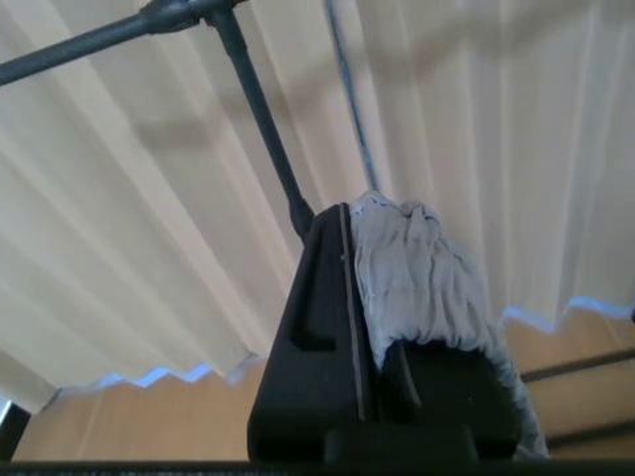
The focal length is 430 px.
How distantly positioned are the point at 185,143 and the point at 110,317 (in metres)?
0.652

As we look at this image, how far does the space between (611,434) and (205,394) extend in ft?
3.738

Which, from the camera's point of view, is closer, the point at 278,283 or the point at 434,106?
the point at 434,106

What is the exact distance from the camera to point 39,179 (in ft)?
2.845

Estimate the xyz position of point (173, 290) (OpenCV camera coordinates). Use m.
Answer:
(-0.376, 0.137, 1.156)

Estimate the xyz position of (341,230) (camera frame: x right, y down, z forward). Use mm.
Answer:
(6, -2, 106)

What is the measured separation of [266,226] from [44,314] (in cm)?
72.0

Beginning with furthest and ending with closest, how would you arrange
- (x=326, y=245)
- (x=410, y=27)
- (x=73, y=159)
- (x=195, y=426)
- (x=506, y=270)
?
(x=195, y=426) → (x=506, y=270) → (x=73, y=159) → (x=410, y=27) → (x=326, y=245)

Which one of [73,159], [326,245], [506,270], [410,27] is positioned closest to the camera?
[326,245]

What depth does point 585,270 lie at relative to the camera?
1151 mm

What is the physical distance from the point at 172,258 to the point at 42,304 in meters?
0.406

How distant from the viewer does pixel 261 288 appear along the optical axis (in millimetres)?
1166

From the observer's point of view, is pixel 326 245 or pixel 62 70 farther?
pixel 62 70

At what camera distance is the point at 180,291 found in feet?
3.826

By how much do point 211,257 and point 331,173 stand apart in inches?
13.89

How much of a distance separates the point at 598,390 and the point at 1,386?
1756 millimetres

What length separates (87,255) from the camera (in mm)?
1037

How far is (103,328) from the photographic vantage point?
1.271 meters

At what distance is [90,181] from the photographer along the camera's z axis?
89.2cm

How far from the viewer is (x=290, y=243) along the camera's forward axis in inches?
39.32

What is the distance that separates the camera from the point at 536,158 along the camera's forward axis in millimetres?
883

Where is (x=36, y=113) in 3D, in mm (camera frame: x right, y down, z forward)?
(-500, -223, 783)

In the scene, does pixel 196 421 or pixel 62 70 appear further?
pixel 196 421
